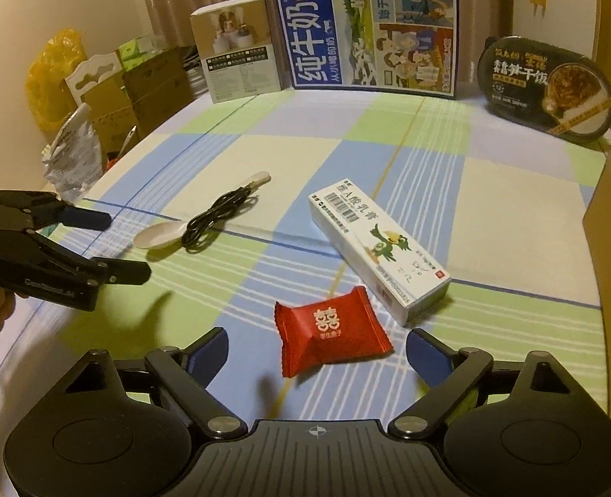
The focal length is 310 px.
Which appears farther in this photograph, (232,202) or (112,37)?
(112,37)

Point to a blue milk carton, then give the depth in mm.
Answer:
[370, 24], 376 mm

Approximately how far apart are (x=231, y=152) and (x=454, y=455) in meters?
0.39

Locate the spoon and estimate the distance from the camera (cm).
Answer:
(162, 233), 29.4 cm

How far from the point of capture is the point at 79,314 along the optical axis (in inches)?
9.38

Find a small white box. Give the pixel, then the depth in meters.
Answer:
(241, 54), 0.461 meters

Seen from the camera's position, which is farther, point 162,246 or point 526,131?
point 526,131

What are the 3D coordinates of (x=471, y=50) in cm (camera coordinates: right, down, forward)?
(65.8, -80.4, 98.1)

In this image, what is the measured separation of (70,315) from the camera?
23.8 cm

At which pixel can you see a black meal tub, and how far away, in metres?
(546, 85), 0.294 metres

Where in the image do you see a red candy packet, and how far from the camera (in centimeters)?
[328,329], 17.6 centimeters

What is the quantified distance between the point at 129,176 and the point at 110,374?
40.8 cm

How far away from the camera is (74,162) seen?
0.87m

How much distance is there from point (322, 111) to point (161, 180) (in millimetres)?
238

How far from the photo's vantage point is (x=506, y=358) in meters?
0.16

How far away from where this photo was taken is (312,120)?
40.9 cm

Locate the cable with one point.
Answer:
(216,219)

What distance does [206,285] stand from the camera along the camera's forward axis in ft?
0.80

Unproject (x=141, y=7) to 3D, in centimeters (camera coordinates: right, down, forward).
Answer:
(-94.8, -138.1, 125.8)

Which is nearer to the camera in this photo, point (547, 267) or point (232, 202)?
point (547, 267)

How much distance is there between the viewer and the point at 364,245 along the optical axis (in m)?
0.21

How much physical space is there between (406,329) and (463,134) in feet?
0.90

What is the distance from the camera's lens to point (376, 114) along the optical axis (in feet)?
1.31
